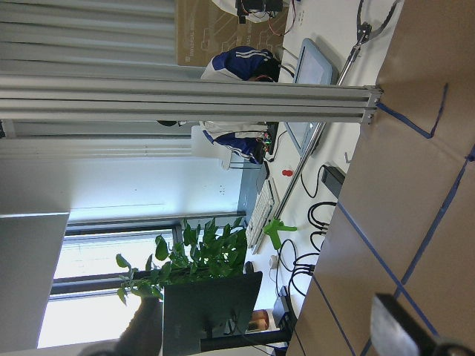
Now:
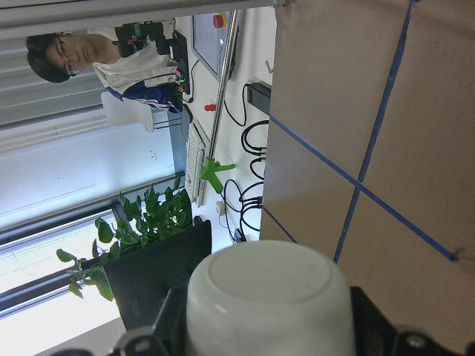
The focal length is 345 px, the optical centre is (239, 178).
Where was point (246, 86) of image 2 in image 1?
[323, 167]
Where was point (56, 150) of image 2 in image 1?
[141, 166]
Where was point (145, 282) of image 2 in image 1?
[192, 310]
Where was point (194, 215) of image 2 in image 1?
[247, 260]
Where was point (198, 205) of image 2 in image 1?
[253, 252]
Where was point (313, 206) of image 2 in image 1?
[358, 291]
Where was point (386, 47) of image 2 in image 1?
[443, 185]
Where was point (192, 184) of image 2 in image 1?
[253, 232]
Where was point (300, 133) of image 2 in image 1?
[360, 226]
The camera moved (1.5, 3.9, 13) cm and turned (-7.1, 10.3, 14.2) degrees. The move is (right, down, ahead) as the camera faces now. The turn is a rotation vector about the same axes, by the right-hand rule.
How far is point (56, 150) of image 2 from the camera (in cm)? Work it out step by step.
Match in image 1: (141, 166)
Lens distortion: small
Corrected for the turn = (141, 166) rotated by (7.1, -10.3, -14.2) degrees = (64, 155)
Disparity in x = 64 - 56 = 8 px, too small to triangulate
Estimated depth: about 333.5 cm
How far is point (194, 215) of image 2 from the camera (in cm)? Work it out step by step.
Match in image 1: (247, 260)
Lens distortion: small
Corrected for the turn = (247, 260) rotated by (7.1, -10.3, -14.2) degrees = (200, 220)
Disparity in x = 200 - 194 = 6 px, too small to triangulate
Estimated depth: about 166.5 cm
